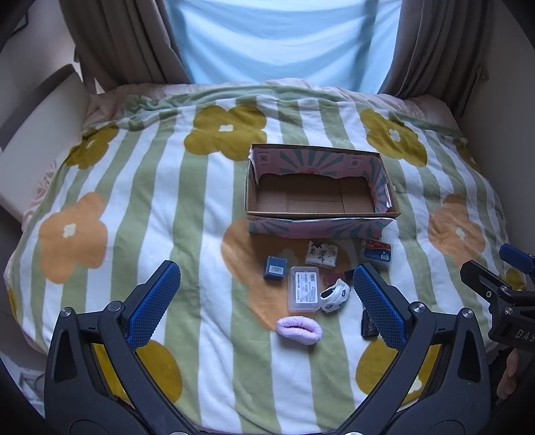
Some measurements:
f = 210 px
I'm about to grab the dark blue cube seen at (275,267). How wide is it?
43 mm
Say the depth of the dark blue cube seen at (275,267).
417 mm
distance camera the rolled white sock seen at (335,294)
354 mm
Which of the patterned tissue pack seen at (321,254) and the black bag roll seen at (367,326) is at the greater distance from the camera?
the patterned tissue pack
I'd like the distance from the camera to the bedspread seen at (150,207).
493 mm
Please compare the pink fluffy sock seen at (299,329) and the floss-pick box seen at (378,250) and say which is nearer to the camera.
the pink fluffy sock
